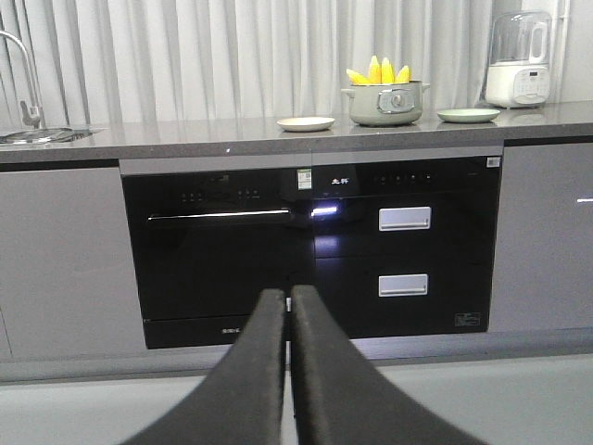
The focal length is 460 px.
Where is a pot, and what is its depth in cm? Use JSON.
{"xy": [387, 104], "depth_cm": 145.0}
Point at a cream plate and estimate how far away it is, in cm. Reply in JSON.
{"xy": [306, 122], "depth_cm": 159.7}
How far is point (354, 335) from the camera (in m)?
1.591
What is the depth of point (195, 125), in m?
1.795
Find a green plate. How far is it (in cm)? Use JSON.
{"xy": [468, 115], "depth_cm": 147.0}
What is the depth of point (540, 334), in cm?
160.3
